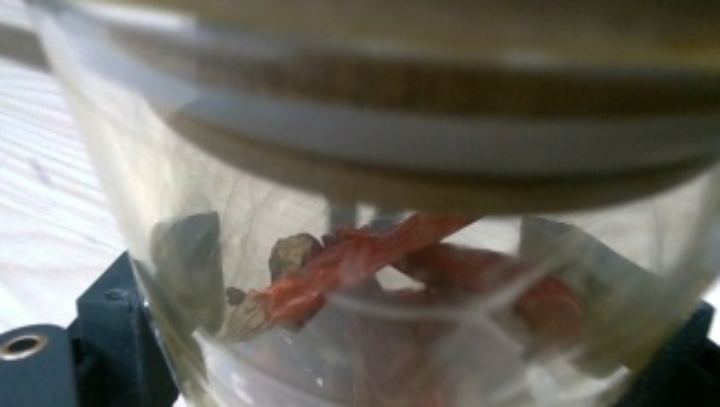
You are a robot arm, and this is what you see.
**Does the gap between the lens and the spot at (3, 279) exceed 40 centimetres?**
No

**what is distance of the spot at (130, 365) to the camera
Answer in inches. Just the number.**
2.7

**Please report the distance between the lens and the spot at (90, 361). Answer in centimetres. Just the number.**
6.6

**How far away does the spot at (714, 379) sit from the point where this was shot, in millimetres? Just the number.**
70

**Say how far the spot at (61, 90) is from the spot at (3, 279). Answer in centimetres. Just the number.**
16.3

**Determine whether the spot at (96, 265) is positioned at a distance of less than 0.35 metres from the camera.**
Yes

